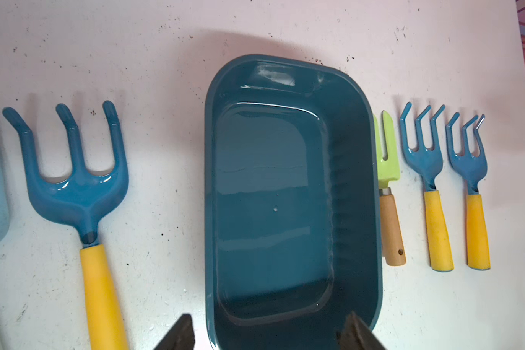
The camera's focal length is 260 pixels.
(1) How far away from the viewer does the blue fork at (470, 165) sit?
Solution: Roughly 389 millimetres.
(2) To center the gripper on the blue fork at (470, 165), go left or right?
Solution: I'm going with right.
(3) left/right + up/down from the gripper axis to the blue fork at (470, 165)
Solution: Move the gripper 310 millimetres to the right and 63 millimetres down.
